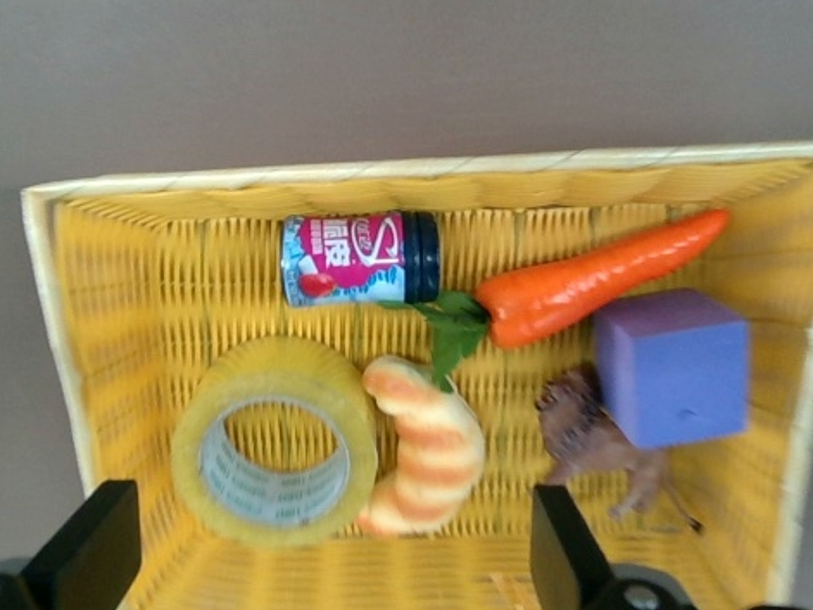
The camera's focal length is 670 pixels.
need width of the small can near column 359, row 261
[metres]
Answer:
0.042 m
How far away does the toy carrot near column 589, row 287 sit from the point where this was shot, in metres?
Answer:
0.352 m
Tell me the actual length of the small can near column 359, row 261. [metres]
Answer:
0.078 m
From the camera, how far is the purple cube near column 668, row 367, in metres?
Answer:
0.336 m
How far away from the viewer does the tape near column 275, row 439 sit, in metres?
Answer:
0.415 m
